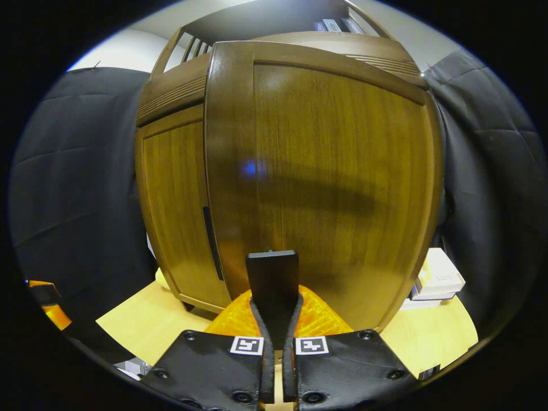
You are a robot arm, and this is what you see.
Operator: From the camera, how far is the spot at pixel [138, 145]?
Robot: 0.15 metres
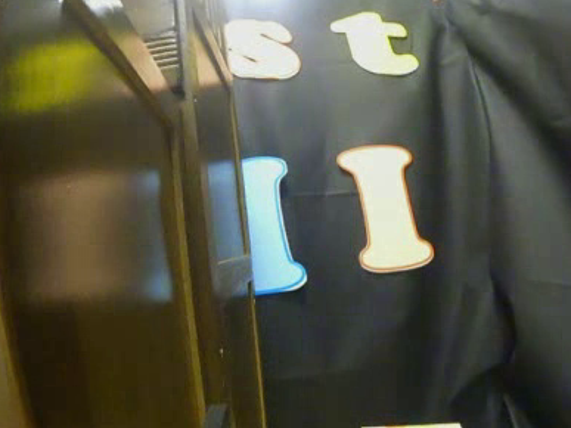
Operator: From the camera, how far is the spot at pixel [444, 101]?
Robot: 0.85 metres
